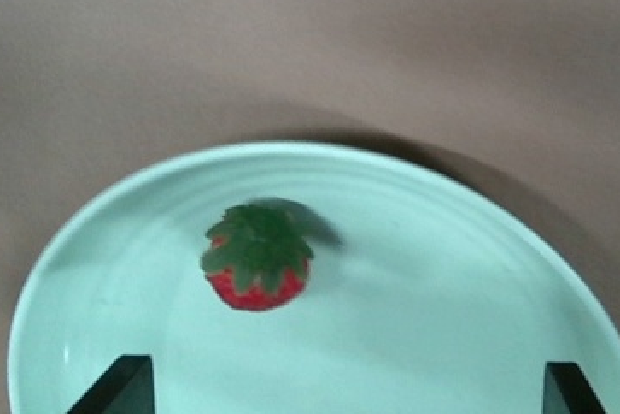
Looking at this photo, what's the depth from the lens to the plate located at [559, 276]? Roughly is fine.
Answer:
18cm
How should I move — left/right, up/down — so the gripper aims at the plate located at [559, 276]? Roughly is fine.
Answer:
6cm to the right, then 3cm up
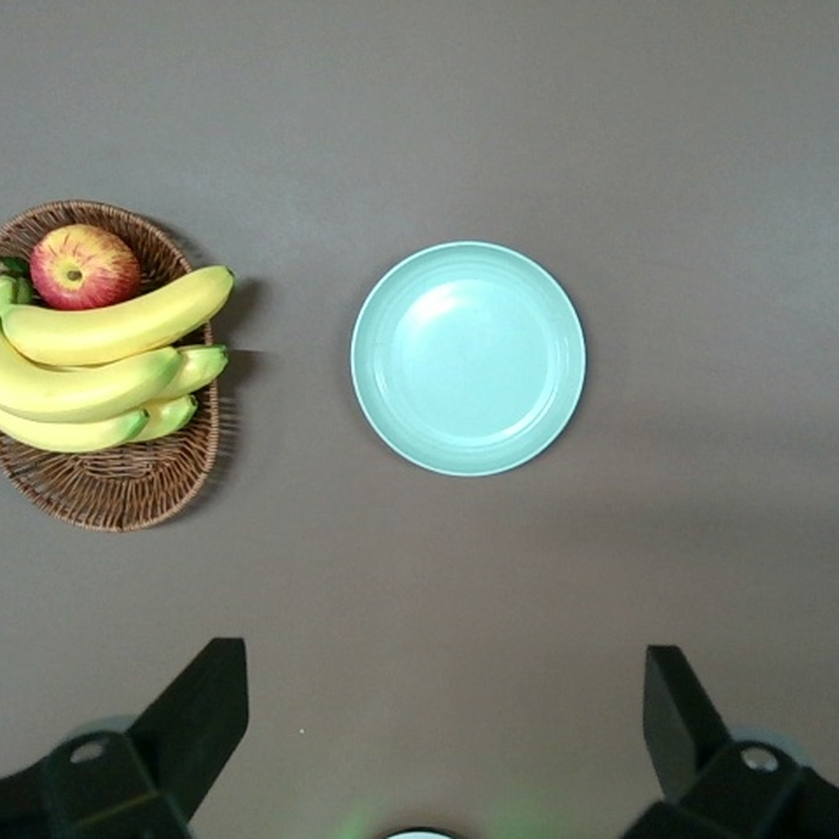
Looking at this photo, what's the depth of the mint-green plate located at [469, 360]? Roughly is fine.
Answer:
60cm
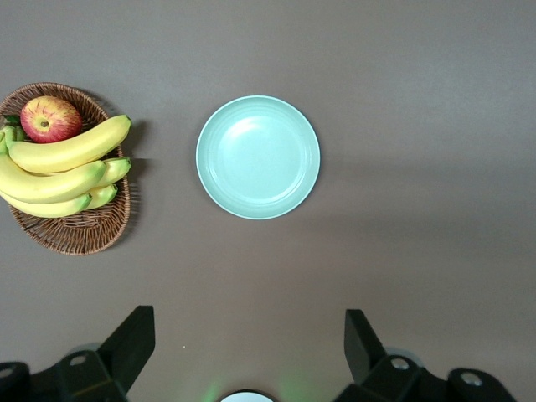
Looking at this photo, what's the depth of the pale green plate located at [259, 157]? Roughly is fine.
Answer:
54cm
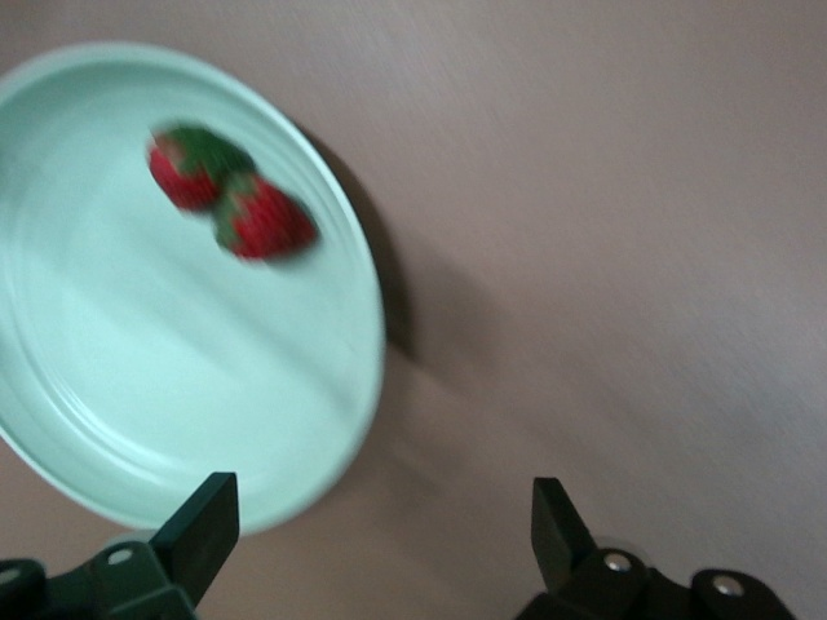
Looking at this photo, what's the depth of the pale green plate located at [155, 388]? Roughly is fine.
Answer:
23cm
